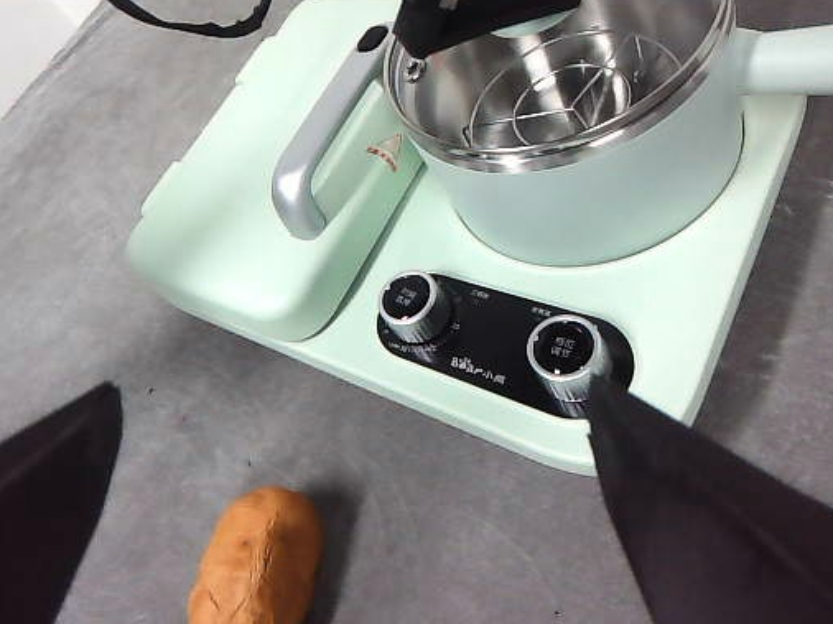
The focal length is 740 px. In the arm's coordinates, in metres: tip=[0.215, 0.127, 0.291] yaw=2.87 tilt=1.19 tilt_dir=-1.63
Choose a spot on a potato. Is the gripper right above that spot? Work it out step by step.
Potato: pixel (265, 545)
Spot straight below the gripper: below the picture
Offset right in the picture ≈ -0.161 m
Offset up in the picture ≈ 0.076 m
Picture right, in the arm's axes = (cos(yaw), sin(yaw)) = (cos(2.87), sin(2.87)) = (-0.963, 0.268)
Picture up, in the arm's axes = (-sin(yaw), cos(yaw)) = (-0.268, -0.963)
Move = offset right * picture right + offset up * picture up = -0.161 * (-0.963, 0.268) + 0.076 * (-0.268, -0.963) = (0.135, -0.116) m
Target = tip + move = (0.215, 0.127) + (0.135, -0.116) = (0.350, 0.011) m
Length of the move = sqrt(0.135^2 + (-0.116)^2) = 0.178 m
Lined up (within 0.02 m)? 0.178 >= 0.02, so no
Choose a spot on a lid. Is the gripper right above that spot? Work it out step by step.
Lid: pixel (529, 101)
Spot straight below the gripper: below the picture
Offset right in the picture ≈ 0.022 m
Offset up in the picture ≈ 0.255 m
Picture right, in the arm's axes = (cos(yaw), sin(yaw)) = (cos(2.87), sin(2.87)) = (-0.963, 0.268)
Picture up, in the arm's axes = (-sin(yaw), cos(yaw)) = (-0.268, -0.963)
Move = offset right * picture right + offset up * picture up = 0.022 * (-0.963, 0.268) + 0.255 * (-0.268, -0.963) = (-0.090, -0.240) m
Target = tip + move = (0.215, 0.127) + (-0.090, -0.240) = (0.125, -0.113) m
Length of the move = sqrt((-0.090)^2 + (-0.240)^2) = 0.256 m
Lined up (within 0.02 m)? 0.256 >= 0.02, so no
